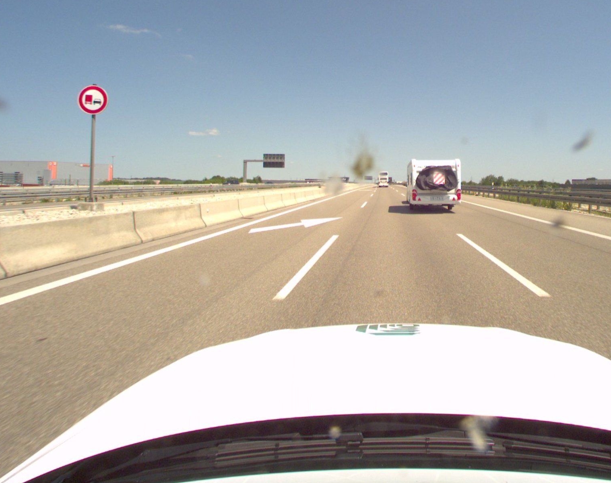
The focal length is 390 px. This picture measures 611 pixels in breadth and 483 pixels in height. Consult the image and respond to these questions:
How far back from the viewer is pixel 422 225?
1283cm

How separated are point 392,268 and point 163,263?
14.3 ft

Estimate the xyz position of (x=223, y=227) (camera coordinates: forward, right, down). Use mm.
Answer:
(14109, -2614, -538)

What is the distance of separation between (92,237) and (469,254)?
8.07m

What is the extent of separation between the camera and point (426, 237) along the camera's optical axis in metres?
10.1

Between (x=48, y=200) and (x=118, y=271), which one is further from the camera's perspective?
(x=48, y=200)

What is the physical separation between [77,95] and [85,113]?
48 centimetres

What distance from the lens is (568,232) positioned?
32.5ft

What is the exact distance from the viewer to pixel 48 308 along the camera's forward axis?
18.8ft

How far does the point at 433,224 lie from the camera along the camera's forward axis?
1284cm

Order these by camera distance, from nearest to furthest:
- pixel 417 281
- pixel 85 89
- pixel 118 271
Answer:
pixel 417 281 → pixel 118 271 → pixel 85 89

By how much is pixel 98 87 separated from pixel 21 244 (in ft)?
16.6

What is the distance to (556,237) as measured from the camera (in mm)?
9213

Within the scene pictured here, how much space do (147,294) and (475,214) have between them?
45.7 feet

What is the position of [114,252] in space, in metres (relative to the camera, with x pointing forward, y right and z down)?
(9.90, -4.10, 0.14)

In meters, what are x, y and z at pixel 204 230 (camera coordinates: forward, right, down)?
(13.42, -3.06, -0.41)

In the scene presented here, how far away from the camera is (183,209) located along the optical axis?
13.4m

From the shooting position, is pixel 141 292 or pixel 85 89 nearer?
pixel 141 292

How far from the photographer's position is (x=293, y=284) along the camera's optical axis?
6135mm

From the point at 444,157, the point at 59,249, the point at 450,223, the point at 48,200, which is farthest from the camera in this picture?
the point at 48,200

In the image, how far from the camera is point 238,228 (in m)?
14.0

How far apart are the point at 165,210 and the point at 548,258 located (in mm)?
10285

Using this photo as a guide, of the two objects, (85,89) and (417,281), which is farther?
(85,89)
